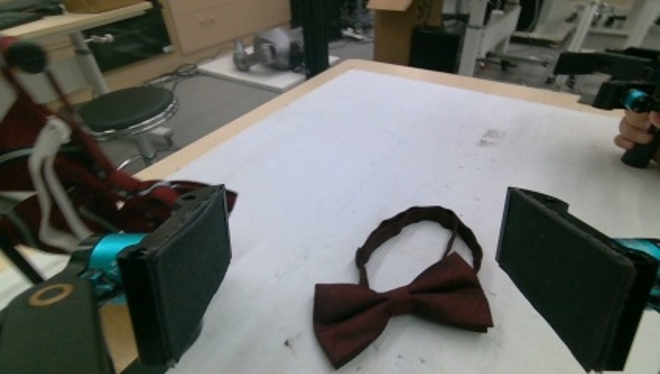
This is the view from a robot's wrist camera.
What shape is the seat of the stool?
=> The seat of the stool is round.
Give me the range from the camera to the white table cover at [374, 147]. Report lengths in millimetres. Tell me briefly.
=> The distance from the camera to the white table cover at [374, 147] is 422 millimetres.
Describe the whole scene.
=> A white-topped table with a light wooden edge fills most of the view, with a gripper's black jaws on either side of a piece of dark red neckwear. A round black stool stands to the left, and part of someone's hand holding a black device is at the right edge. The background looks like a workroom, with a cardboard box, cabinets and other equipment.
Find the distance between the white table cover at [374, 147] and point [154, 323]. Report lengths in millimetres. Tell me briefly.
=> Straight-line distance, the white table cover at [374, 147] to point [154, 323]: 376 millimetres.
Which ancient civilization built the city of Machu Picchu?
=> The Inca
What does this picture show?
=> A dark red bow tie lies on a white-covered table between the two black jaws of a gripper.
